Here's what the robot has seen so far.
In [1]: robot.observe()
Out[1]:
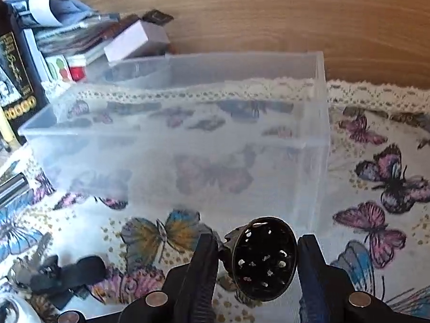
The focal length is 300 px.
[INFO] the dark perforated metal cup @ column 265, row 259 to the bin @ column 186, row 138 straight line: 88 mm
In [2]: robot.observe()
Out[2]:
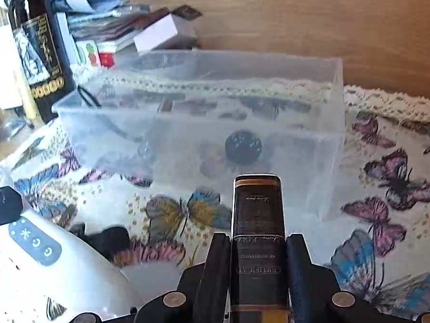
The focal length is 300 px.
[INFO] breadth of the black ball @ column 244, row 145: 26 mm
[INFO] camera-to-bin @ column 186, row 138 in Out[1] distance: 168 mm
